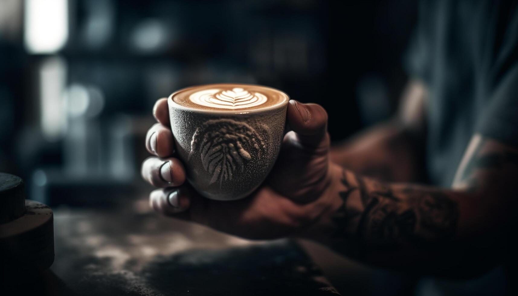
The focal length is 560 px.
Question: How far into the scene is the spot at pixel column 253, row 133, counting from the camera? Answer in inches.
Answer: 15.8 in

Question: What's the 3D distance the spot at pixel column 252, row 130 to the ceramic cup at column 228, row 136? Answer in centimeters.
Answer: 1.8 cm

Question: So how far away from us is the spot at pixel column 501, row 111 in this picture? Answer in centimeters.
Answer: 53.2 cm

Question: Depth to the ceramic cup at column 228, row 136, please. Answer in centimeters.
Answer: 39.6 cm

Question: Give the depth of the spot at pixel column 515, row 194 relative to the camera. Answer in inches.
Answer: 20.4 in

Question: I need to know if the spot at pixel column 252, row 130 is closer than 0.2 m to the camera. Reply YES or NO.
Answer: NO

